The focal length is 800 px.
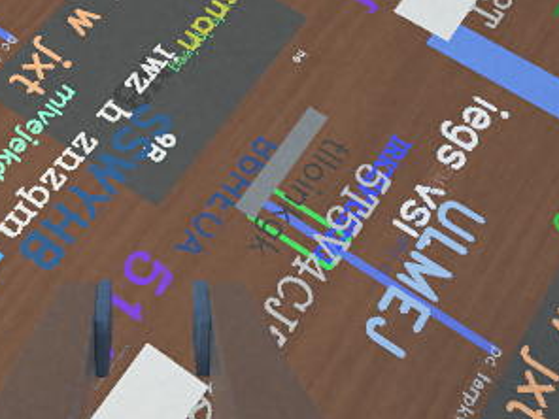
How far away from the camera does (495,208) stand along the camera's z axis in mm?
233

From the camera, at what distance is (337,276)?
21.7cm

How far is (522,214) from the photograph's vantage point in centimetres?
23.4

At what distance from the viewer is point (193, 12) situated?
24.5 centimetres

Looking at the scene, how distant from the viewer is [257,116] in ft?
0.766

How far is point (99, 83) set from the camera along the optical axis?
229mm

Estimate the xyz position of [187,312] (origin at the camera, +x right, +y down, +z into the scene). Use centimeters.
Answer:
(-2.4, 2.7, 20.6)

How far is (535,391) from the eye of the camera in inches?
8.41

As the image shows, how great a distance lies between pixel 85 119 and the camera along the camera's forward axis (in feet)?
0.734

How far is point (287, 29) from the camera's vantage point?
0.248 m
